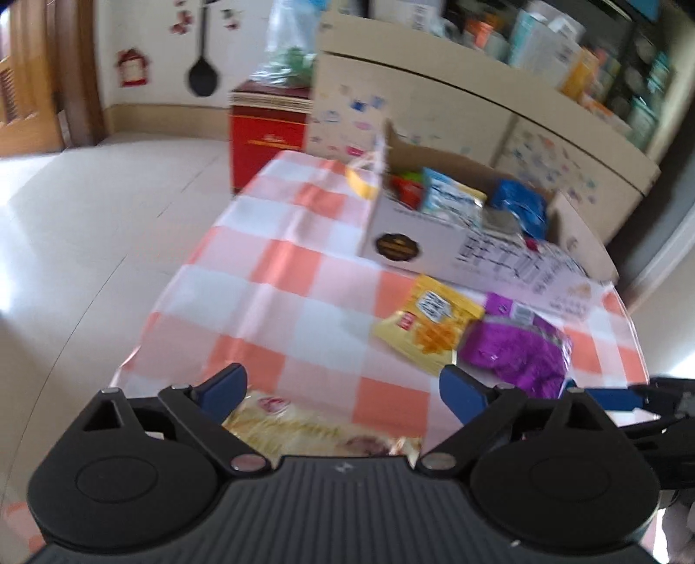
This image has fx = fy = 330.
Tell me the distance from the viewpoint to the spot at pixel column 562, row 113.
30.6 centimeters.
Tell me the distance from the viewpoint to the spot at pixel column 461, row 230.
25.6 centimeters.
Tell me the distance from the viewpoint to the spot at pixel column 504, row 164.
38.8 centimeters.
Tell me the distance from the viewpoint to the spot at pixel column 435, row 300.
27.5 centimeters.
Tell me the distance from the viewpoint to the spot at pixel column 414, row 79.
33.6 centimeters.
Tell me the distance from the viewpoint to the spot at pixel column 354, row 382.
22.6 centimeters.
